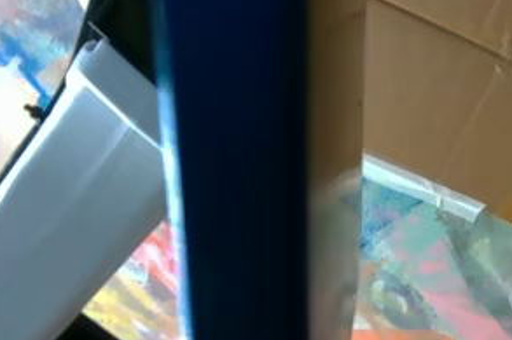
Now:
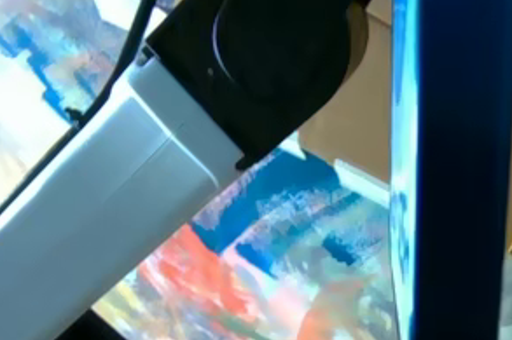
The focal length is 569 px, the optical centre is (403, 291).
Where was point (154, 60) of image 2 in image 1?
[103, 42]
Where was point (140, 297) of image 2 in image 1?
[154, 297]
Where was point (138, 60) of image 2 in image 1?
[88, 45]
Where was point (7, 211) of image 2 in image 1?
out of view
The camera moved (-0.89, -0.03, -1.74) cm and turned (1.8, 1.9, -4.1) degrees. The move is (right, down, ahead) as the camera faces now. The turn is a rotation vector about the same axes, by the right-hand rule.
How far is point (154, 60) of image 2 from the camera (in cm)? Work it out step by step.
Match in image 1: (103, 42)
Lens distortion: small
With the camera's turn undone = (103, 42) rotated by (-1.8, -1.9, 4.1) degrees = (101, 37)
Parallax in x = 101 − 154 = -53 px
Pixels from centre = 101 − 403 = -302 px
Depth = (focal length × move right − pixels from centre × move ahead) / parallax = (569 × (-0.89) − (-302) × (-1.74)) / (-53) = (-506.41 − 525.48) / (-53) = -1031.89 / (-53) = 19.5 cm
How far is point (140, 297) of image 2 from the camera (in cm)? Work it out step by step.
Match in image 1: (154, 297)
Lens distortion: small
With the camera's turn undone = (154, 297) rotated by (-1.8, -1.9, 4.1) degrees = (131, 296)
Parallax in x = 131 − 140 = -9 px, too small to triangulate
Depth by eye ≈ 110.7 cm
